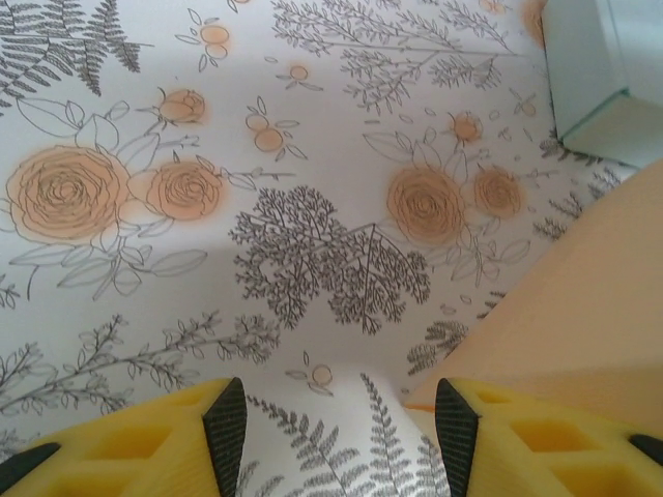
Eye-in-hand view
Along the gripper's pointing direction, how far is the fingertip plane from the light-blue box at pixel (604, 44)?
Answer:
0.156 m from the fingertips.
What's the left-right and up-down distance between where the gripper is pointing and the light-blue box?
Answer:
You'd go 0.132 m to the right and 0.077 m up.
